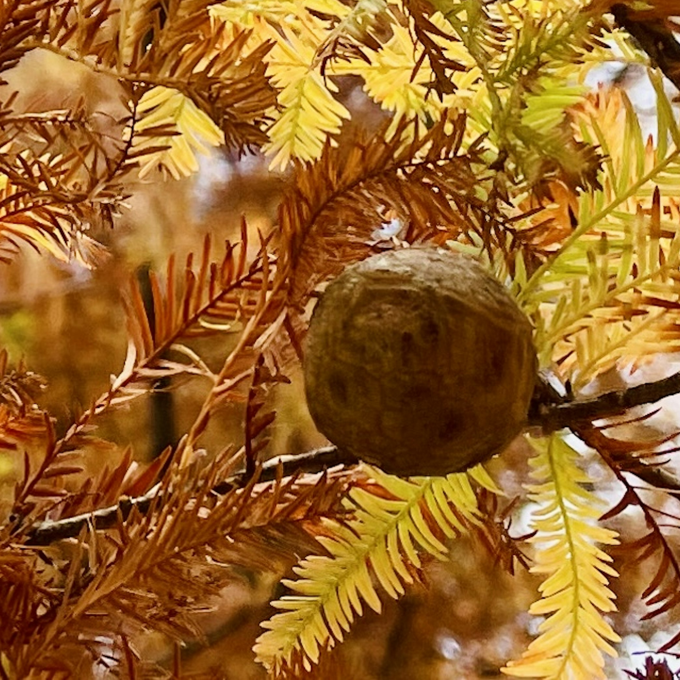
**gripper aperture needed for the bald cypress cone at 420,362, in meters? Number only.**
0.027

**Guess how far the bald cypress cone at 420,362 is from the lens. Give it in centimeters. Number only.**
19.4

